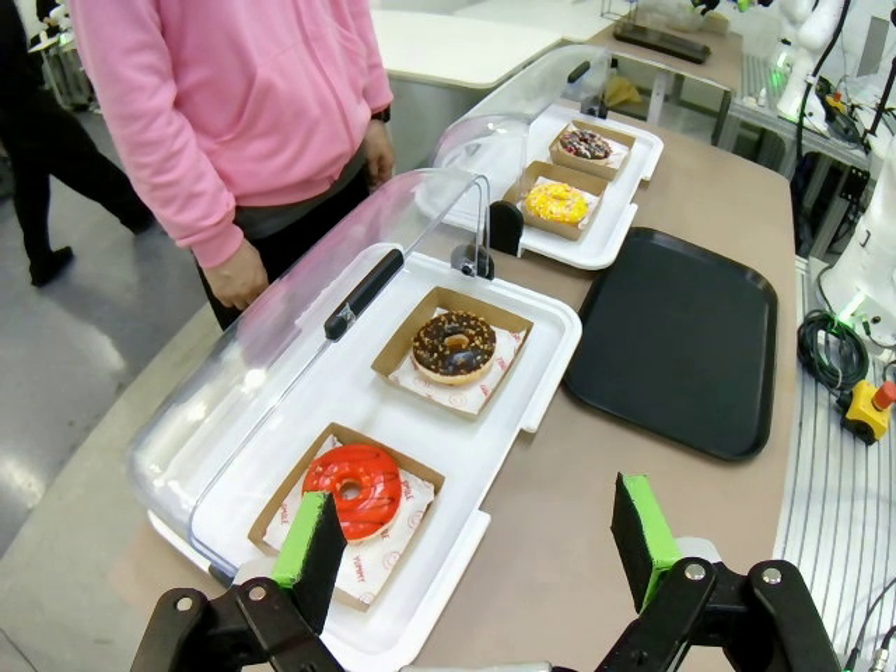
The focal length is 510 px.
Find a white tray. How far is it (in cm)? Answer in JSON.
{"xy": [340, 391], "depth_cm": 54.7}
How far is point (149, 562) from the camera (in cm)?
42.6
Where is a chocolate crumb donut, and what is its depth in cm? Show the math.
Pixel: (452, 349)
Opposite edges: (412, 347), (494, 347)
Apparent size = 494 - 412 = 82 px
Actual size ≈ 9.0 cm
Depth = focal length · actual size / apparent size = 510 · 9.0 / 82 = 56.0 cm
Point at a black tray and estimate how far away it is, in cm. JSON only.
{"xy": [674, 357], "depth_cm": 58.0}
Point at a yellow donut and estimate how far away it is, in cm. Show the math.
Pixel: (555, 202)
Opposite edges: (526, 196), (587, 208)
Apparent size = √((587 - 526)² + (208 - 196)²) = 62 px
Actual size ≈ 9.2 cm
Depth = focal length · actual size / apparent size = 510 · 9.2 / 62 = 75.7 cm
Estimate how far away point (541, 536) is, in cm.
44.6
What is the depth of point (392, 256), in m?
0.392
